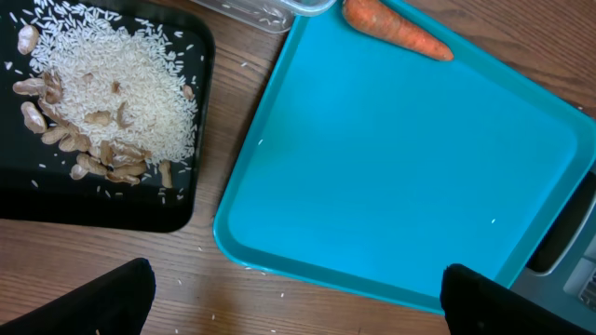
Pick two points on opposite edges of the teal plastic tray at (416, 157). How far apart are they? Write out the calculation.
Real span ≈ 30.4 cm
Opposite edges: (359, 293), (465, 40)
Apparent span = √((465 − 359)² + (293 − 40)²) = 274 px
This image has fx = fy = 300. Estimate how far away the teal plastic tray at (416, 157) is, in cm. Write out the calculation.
Distance = focal length × real span / apparent span = 300 × 30.4 / 274 = 33.3 cm
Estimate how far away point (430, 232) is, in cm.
37.7
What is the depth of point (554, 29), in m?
0.33
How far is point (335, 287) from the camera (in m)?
0.36
